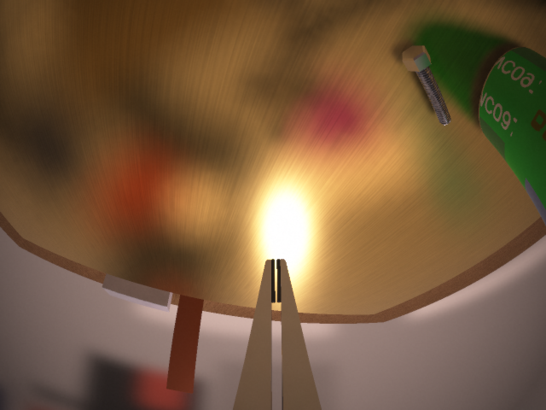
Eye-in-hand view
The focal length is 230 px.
What depth does the camera see the bolt at [420, 64] at, in inches? Round it.
Answer: Approx. 3 inches.
Compared with the surface at [300, 37], is the surface at [163, 130] closer to the camera?
Answer: No.
Given 4 inches, is the surface at [411, 249] nearer the camera than that?
Answer: No.
Say how far the bolt at [420, 64] is from the surface at [415, 285]. I need it in inches. Round it.
Answer: Approx. 15 inches.
